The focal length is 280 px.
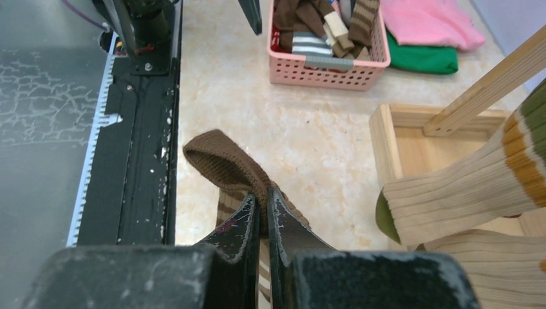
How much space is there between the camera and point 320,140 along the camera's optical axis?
487mm

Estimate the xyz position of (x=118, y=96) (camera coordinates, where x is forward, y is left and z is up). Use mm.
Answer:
(488, 274, 106)

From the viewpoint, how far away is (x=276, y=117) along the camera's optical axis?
1.645 ft

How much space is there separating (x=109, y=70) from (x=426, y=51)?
62.2 centimetres

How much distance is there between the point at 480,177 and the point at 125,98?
1.695 ft

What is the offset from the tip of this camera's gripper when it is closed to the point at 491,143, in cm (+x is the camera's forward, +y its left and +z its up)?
(6.9, -17.7, 3.1)

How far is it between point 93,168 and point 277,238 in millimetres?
445

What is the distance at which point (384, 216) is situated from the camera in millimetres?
345

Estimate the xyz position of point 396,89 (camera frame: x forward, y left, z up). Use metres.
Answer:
(0.550, -0.245, 0.132)

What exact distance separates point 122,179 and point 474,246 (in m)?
0.451

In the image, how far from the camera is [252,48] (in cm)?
57.0

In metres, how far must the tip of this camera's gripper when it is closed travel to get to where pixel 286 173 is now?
0.308

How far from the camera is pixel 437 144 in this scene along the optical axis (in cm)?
49.6

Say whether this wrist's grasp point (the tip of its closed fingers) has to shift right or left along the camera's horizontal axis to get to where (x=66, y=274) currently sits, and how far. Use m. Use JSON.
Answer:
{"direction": "left", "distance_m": 0.020}

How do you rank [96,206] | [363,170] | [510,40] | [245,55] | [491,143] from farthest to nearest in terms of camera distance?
1. [510,40]
2. [245,55]
3. [363,170]
4. [96,206]
5. [491,143]

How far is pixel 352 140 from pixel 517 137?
0.299 m

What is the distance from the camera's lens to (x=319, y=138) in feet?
1.601

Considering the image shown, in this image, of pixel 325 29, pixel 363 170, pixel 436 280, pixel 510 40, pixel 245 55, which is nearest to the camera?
pixel 436 280

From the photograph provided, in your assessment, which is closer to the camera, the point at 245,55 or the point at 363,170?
the point at 363,170

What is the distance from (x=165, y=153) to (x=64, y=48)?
310mm

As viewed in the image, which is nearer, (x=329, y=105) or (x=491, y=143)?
(x=491, y=143)

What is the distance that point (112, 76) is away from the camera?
1.659 feet

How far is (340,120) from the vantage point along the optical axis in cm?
50.8

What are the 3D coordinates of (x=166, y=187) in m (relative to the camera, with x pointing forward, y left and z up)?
(0.430, 0.165, -0.047)

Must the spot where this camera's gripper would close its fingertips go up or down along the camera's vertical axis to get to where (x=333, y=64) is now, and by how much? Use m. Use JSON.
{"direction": "up", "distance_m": 0.173}

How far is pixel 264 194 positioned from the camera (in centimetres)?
13.1
